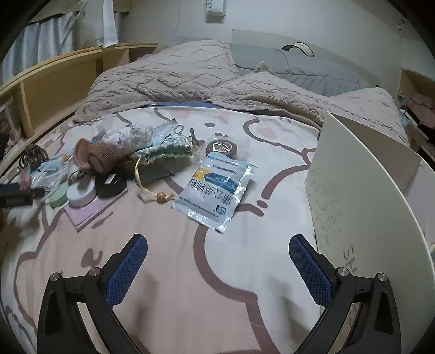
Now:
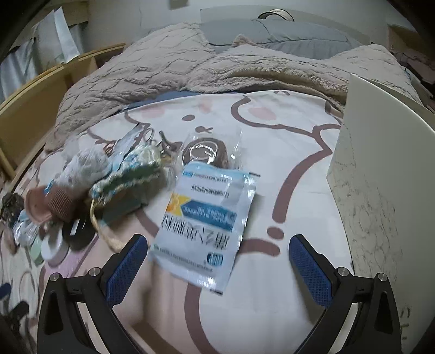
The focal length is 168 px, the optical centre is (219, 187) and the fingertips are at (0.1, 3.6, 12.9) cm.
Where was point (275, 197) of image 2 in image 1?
[265, 185]
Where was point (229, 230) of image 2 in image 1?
[233, 194]
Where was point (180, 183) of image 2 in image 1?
[205, 162]
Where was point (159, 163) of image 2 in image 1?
[192, 147]
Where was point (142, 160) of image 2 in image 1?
[180, 142]
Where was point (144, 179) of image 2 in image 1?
[178, 155]
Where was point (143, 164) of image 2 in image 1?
[181, 145]
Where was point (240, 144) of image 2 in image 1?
[247, 148]
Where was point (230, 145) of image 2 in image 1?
[240, 148]
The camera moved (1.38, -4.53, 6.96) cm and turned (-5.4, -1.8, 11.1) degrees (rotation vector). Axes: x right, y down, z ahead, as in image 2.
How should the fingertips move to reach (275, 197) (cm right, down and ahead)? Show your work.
Match in image 1: (265, 185)
Lens distortion: small
With the camera's turn undone = (265, 185) rotated by (5.4, 1.8, -11.1) degrees = (268, 160)
Shift in y = 160 - 197 = -37 px
Pixels from centre = 160 - 187 = -27 px
Depth = (focal length * move down - pixels from centre * move ahead) / shift = (168 * (-4.53) - (-27) * 6.96) / (-37) = (-761.04 - (-187.92)) / (-37) = -573.12 / (-37) = 15.5 cm
Right of the camera ~ 5.4 cm
Down from the camera ~ 1.0 cm
Offset = (right, down, depth) - fingertips = (5.4, 1.0, 15.5) - (0.1, 3.6, 12.9) = (5.3, -2.6, 2.6) cm
Between the fingers? no
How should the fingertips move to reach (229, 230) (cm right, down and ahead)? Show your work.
Match in image 1: (233, 194)
Lens distortion: small
With the camera's turn undone = (233, 194) rotated by (5.4, 1.8, -11.1) degrees = (238, 175)
Shift in y = 175 - 230 = -55 px
Pixels from centre = 175 - 187 = -12 px
Depth = (focal length * move down - pixels from centre * move ahead) / shift = (168 * (-4.53) - (-12) * 6.96) / (-55) = (-761.04 - (-83.52)) / (-55) = -677.52 / (-55) = 12.3 cm
Right of the camera = (x - centre x) * depth / focal length = (229 - 219) * 12.3 / 168 = 0.7 cm
Down from the camera = (y - centre y) * depth / focal length = (230 - 187) * 12.3 / 168 = 3.1 cm
Offset = (right, down, depth) - fingertips = (0.7, 3.1, 12.3) - (0.1, 3.6, 12.9) = (0.6, -0.5, -0.6) cm
Between the fingers? yes
